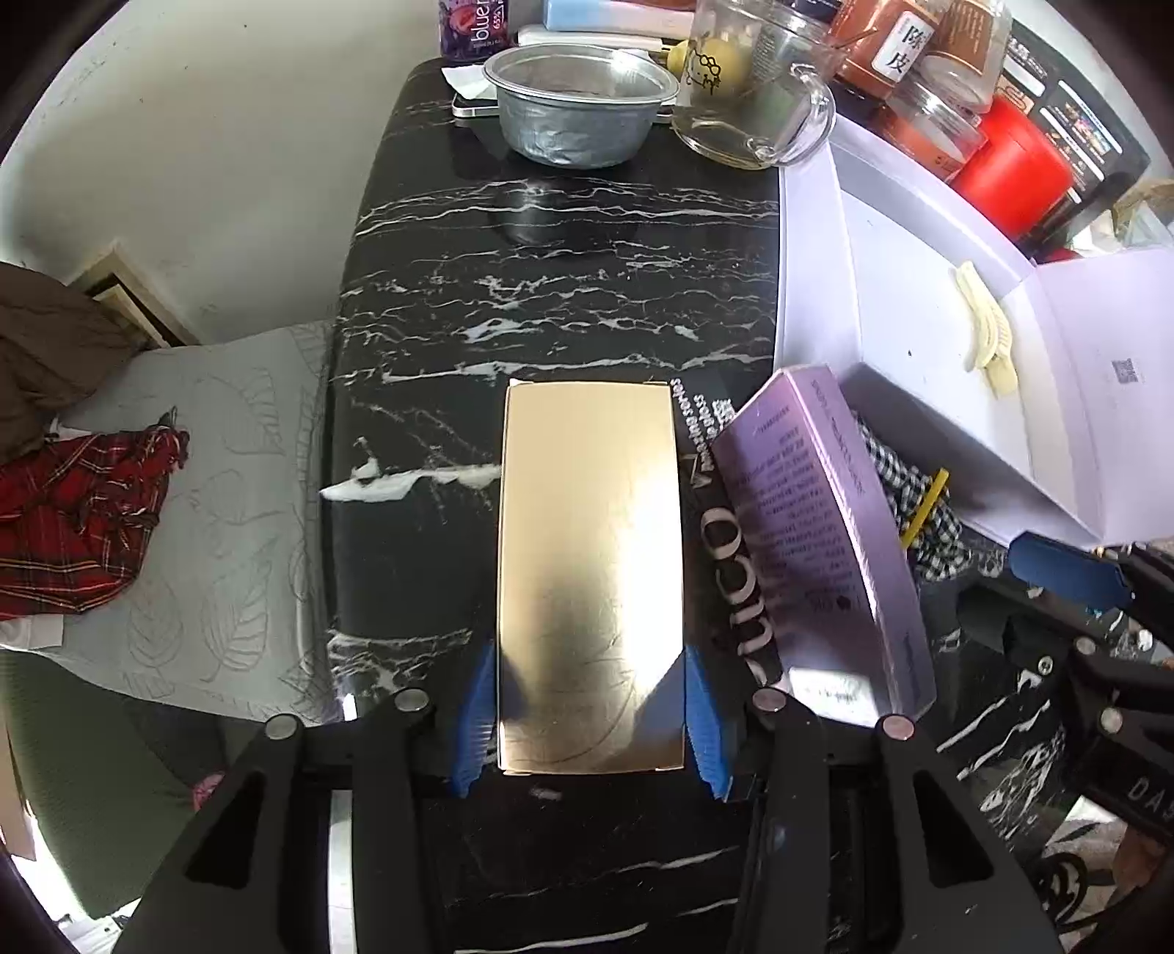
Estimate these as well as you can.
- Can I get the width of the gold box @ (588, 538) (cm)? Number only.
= 4.3
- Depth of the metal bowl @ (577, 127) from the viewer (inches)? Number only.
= 6.1
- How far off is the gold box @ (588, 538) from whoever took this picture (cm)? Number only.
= 10.6
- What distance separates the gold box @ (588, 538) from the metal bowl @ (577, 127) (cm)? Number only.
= 18.5
